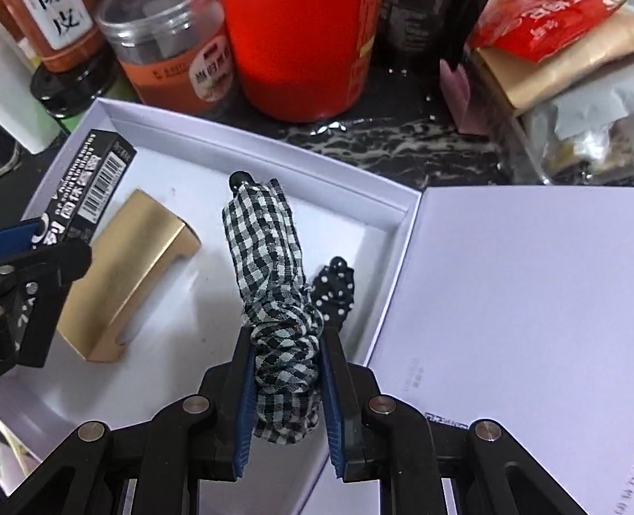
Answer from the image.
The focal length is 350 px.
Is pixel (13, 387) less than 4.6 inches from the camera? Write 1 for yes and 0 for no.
0
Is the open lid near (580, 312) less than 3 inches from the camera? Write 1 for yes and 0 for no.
0
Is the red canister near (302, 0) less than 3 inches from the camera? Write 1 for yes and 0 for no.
0
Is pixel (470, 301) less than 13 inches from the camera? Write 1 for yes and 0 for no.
1
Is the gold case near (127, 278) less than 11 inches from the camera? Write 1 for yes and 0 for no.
1
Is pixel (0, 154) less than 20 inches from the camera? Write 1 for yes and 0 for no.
1
